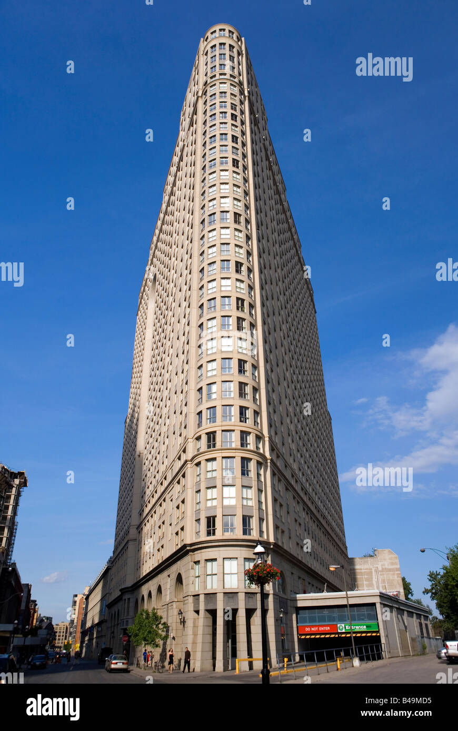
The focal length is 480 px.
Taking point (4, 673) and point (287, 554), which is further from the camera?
point (287, 554)

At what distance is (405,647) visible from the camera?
52.9m

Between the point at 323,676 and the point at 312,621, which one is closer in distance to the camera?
the point at 323,676

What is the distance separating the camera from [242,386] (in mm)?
47125

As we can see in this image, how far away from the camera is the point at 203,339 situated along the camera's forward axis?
49.8 meters

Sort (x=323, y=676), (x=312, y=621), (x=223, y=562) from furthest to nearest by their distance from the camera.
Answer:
(x=312, y=621), (x=223, y=562), (x=323, y=676)

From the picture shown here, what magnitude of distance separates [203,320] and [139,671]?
3506 centimetres

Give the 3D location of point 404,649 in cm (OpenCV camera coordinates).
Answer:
(1903, 3085, 5228)

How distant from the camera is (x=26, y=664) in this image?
77562 millimetres

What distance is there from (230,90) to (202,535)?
203 feet

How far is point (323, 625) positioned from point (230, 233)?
138 feet

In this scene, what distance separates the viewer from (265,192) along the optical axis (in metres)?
74.0

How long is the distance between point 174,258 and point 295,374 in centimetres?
2730

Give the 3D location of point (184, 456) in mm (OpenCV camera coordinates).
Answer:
(-4650, 9492, 50406)

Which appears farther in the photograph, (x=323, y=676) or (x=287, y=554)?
(x=287, y=554)

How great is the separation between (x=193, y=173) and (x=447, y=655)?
63729 millimetres

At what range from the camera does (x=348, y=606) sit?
134 feet

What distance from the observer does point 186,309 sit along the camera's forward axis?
61688 millimetres

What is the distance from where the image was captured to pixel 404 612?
186ft

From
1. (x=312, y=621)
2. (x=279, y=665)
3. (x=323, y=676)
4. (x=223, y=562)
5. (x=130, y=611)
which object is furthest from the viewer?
(x=130, y=611)

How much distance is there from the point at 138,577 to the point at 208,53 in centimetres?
8432

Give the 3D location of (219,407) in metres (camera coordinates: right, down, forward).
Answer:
(-0.92, 4.02, 45.69)

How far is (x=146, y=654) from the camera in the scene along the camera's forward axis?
50.1 metres
